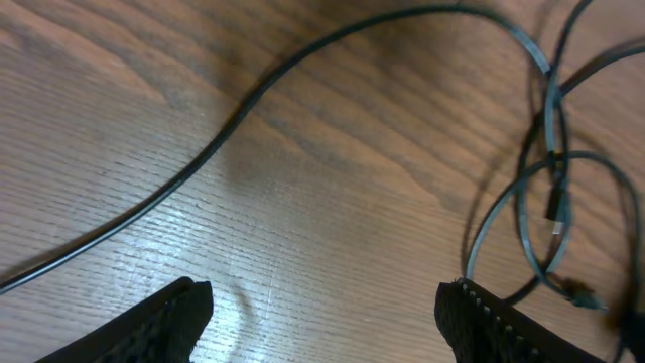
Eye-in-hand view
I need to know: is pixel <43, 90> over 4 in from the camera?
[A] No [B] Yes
[B]
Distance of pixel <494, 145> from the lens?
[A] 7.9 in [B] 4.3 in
[A]
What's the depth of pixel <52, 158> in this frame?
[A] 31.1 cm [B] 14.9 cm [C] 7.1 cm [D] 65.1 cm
[B]
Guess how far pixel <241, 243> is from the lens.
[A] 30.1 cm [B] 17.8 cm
[B]
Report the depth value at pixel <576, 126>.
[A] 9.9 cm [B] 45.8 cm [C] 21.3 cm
[C]
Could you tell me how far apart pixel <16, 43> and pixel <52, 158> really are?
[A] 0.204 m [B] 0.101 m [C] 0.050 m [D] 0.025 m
[C]
